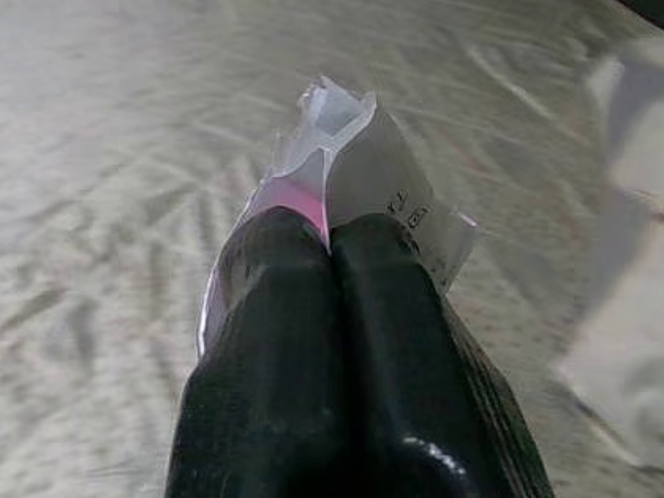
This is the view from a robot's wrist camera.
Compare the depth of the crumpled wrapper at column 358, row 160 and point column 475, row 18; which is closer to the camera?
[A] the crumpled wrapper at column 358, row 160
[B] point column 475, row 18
[A]
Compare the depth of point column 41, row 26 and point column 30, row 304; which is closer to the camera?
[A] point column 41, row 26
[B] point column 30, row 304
[B]
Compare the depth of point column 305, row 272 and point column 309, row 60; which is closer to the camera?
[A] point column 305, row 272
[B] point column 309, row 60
[A]
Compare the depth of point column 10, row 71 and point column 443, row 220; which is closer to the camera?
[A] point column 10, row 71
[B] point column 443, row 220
[B]
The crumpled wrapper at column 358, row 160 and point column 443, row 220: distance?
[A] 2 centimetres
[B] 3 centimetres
[B]
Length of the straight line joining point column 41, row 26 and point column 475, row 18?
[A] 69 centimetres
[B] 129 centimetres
[A]
